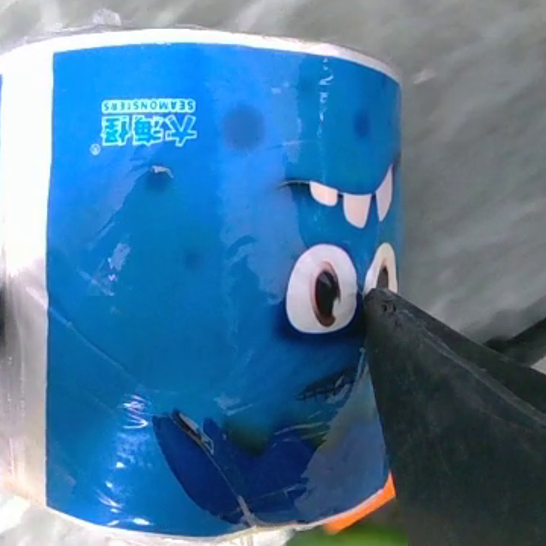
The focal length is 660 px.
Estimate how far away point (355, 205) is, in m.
0.137
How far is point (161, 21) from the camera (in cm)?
24.2
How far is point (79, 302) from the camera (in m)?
0.130
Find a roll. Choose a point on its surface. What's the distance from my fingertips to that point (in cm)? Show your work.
Where the fingertips would meet: pixel (175, 302), depth: about 14.9 cm
Roll: pixel (191, 200), depth: about 12.6 cm
Forward = object depth - fingertip depth = 12.6 - 14.9 = -2.3 cm
Right of the fingertips: about 0.4 cm
Down from the fingertips: about -2.2 cm
Distance = sqrt(forward^2 + right^2 + down^2) = sqrt((-2.3)^2 + 0.4^2 + (-2.2)^2) = 3.2 cm
